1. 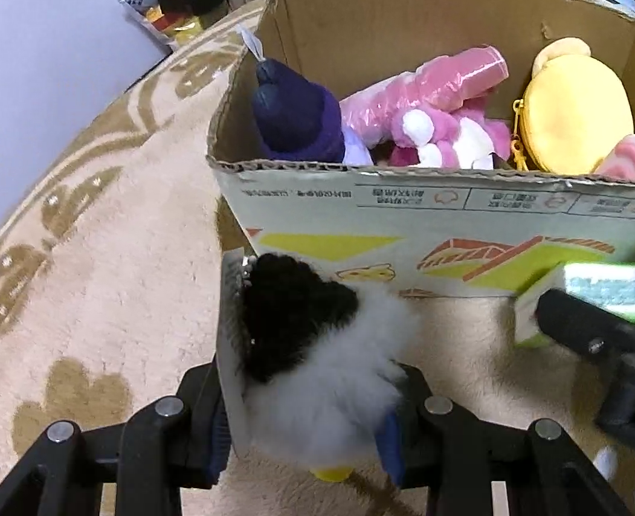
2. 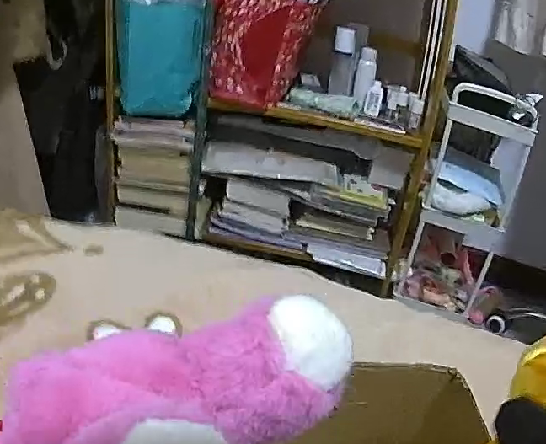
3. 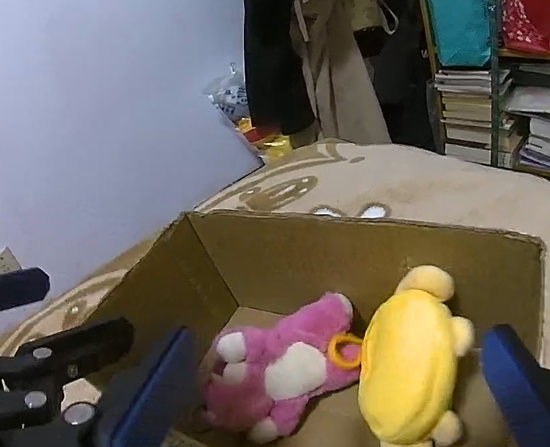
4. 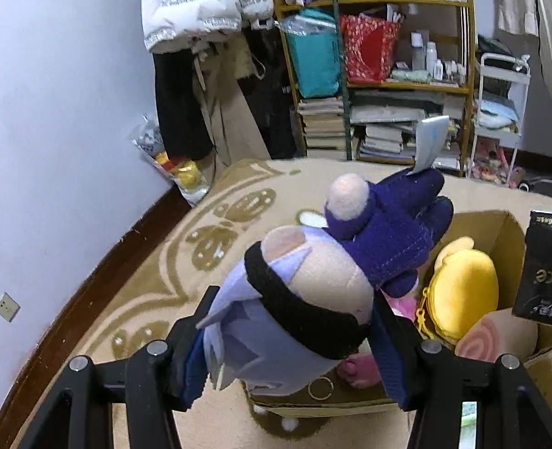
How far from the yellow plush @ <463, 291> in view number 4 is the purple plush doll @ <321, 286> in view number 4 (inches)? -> Straight-line distance, the purple plush doll @ <321, 286> in view number 4 to the yellow plush @ <463, 291> in view number 4: 8.4 inches.
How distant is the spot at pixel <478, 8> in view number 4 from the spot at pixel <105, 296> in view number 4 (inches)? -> From the spot at pixel <105, 296> in view number 4 to the spot at pixel <478, 8> in view number 4 it is 77.8 inches.
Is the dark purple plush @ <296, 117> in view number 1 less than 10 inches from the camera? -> yes
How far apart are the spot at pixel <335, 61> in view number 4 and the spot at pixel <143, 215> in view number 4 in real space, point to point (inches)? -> The direct distance between the spot at pixel <335, 61> in view number 4 and the spot at pixel <143, 215> in view number 4 works out to 40.0 inches.
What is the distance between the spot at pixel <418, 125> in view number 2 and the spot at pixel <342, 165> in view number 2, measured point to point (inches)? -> The spot at pixel <342, 165> in view number 2 lies at a distance from the spot at pixel <418, 125> in view number 2 of about 8.0 inches.
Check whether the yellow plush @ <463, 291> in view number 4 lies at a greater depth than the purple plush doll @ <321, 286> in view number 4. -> yes
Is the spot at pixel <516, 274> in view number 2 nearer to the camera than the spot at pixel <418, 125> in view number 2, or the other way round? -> Checking the spot at pixel <418, 125> in view number 2 against the spot at pixel <516, 274> in view number 2, the one with less depth is the spot at pixel <418, 125> in view number 2.
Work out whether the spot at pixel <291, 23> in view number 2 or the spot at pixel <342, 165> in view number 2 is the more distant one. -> Between the spot at pixel <291, 23> in view number 2 and the spot at pixel <342, 165> in view number 2, the more distant from the lens is the spot at pixel <342, 165> in view number 2.
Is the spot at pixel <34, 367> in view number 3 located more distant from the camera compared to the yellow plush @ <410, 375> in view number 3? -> no
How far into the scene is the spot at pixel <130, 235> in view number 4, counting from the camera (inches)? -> The spot at pixel <130, 235> in view number 4 has a depth from the camera of 45.1 inches.
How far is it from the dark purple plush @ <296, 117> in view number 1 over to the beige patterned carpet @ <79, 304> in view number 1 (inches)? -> A straight line from the dark purple plush @ <296, 117> in view number 1 to the beige patterned carpet @ <79, 304> in view number 1 would be 7.9 inches long.
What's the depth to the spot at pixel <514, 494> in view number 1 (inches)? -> The camera is separated from the spot at pixel <514, 494> in view number 1 by 2.4 inches.
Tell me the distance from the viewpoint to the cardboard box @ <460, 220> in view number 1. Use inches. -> The camera sees the cardboard box @ <460, 220> in view number 1 at a depth of 4.8 inches.
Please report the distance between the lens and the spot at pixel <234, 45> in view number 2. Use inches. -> The range from the camera to the spot at pixel <234, 45> in view number 2 is 39.6 inches.
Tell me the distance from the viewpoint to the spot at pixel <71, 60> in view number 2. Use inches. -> The estimated depth of the spot at pixel <71, 60> in view number 2 from the camera is 43.1 inches.
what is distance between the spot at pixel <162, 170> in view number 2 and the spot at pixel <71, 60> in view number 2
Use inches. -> The spot at pixel <162, 170> in view number 2 and the spot at pixel <71, 60> in view number 2 sit about 13.4 inches from each other.
